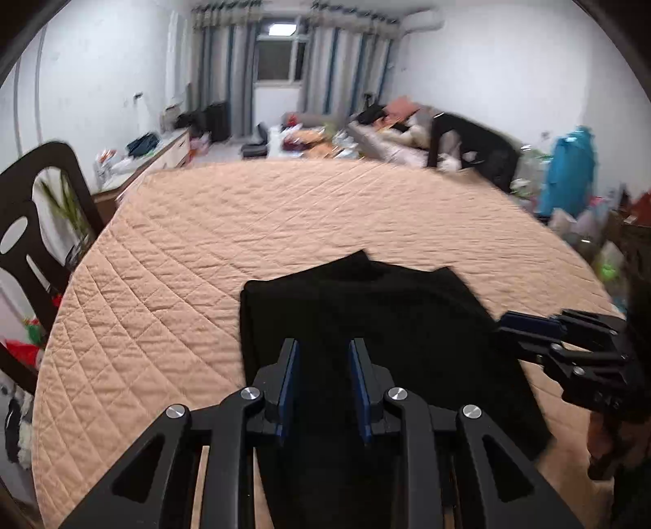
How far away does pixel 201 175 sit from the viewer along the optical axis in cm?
39.3

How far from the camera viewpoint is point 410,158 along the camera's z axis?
6.225ft

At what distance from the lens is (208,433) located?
62mm

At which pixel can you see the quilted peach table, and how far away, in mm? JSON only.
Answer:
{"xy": [204, 244], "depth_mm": 256}

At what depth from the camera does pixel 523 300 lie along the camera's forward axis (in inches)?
9.66

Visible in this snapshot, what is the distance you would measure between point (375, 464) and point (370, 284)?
137 mm

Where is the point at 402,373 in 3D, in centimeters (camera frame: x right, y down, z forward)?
(5.2, 6.1, 14.7)

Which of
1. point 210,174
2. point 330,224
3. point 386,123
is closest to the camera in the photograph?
point 330,224

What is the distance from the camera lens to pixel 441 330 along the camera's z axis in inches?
6.75

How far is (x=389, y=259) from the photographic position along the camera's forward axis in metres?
0.269

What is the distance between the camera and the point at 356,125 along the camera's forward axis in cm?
281.2

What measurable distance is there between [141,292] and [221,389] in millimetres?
131

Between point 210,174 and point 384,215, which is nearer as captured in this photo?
point 384,215

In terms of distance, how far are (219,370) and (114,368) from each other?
9.5cm

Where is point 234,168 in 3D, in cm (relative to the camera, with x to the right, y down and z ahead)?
(-16.6, -21.3, 42.4)

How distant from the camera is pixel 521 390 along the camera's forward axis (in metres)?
0.140

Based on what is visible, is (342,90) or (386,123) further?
(342,90)

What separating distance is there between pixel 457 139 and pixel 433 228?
49.9cm
